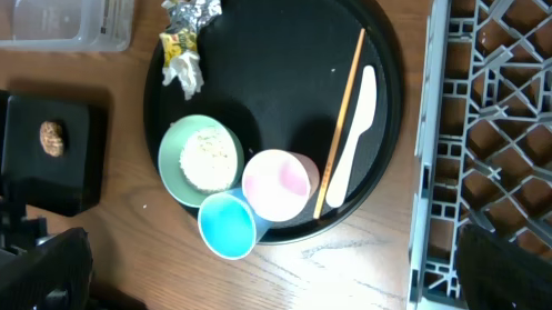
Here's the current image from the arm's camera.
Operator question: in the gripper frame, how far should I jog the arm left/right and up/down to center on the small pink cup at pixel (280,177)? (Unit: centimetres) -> Right 0.6 cm, then down 14.0 cm.
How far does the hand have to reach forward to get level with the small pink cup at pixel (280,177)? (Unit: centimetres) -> 25.6 cm.
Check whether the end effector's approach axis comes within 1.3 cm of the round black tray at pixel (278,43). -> No.
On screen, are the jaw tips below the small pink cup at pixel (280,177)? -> Yes.
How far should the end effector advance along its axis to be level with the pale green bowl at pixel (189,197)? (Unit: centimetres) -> 33.2 cm.
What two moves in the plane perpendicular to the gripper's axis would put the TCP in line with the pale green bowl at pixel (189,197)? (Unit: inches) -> Left 4.6 in, then down 8.7 in.
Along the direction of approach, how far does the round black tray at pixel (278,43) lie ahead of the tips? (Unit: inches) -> 16.1 in.
